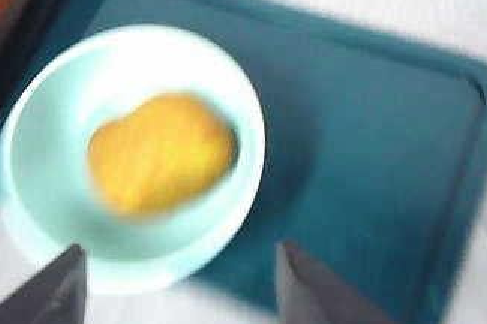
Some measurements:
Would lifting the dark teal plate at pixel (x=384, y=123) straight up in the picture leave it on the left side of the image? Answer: no
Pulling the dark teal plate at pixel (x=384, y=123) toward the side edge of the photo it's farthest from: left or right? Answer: left
